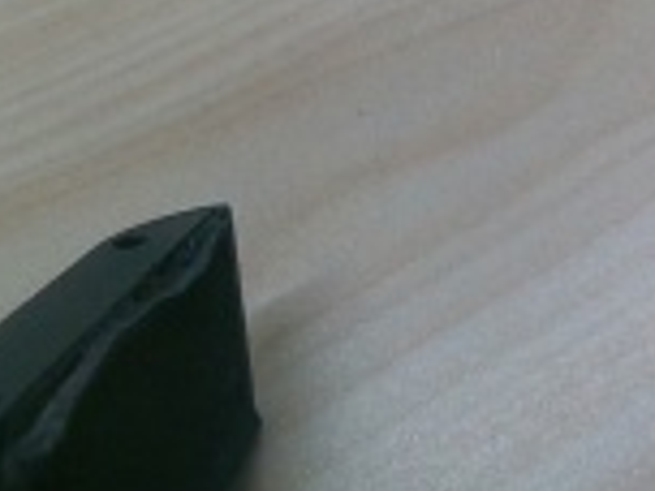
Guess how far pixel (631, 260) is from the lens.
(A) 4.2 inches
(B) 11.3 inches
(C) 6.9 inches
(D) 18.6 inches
(A)

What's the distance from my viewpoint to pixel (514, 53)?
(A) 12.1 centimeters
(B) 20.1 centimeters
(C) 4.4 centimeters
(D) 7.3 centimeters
(A)

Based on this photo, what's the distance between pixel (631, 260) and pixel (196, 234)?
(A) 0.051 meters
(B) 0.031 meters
(A)

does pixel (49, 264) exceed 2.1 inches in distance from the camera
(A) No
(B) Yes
(B)

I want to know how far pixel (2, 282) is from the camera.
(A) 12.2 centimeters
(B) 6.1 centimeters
(A)

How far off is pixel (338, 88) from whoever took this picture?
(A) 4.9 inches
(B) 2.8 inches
(A)

